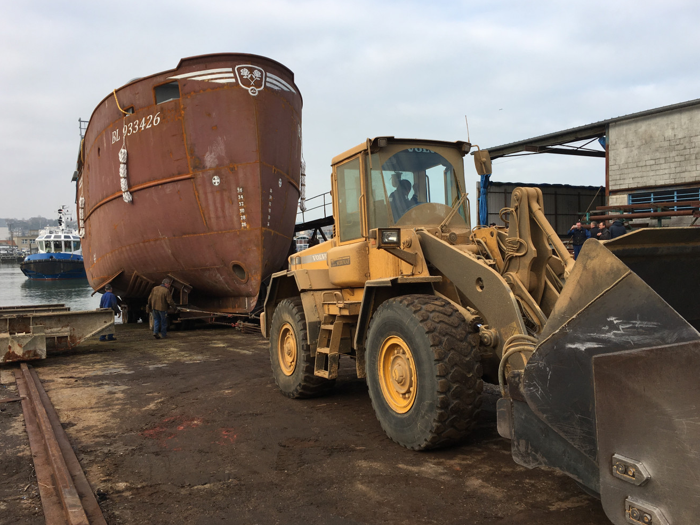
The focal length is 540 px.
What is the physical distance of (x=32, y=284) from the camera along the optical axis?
150 feet

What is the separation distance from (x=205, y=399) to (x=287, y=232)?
740cm

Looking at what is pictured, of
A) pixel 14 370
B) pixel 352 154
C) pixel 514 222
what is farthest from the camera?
pixel 14 370

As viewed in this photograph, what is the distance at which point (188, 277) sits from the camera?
13.0 meters

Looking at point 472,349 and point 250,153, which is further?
point 250,153

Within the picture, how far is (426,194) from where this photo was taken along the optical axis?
16.5 feet

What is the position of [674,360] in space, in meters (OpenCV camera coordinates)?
(1.18, 0.36, 1.97)

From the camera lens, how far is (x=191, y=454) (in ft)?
13.8

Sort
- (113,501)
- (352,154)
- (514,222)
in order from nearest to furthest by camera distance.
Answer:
(113,501) → (514,222) → (352,154)

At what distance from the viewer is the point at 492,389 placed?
6.08 m

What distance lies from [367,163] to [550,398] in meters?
2.98

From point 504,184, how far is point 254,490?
54.5 feet

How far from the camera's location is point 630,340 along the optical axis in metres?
2.13

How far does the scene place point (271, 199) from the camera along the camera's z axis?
12.1 metres

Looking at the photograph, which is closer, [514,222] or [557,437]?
[557,437]

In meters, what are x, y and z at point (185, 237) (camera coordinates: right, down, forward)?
(-3.74, -0.57, 12.24)

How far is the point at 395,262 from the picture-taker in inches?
188

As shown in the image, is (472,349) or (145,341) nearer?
(472,349)

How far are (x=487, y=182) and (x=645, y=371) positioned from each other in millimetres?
15540

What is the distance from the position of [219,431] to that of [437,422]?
6.94 feet

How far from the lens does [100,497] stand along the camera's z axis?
11.3ft

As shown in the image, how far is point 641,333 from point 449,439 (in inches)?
78.7

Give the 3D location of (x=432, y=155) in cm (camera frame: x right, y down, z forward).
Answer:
(78, -102, 514)
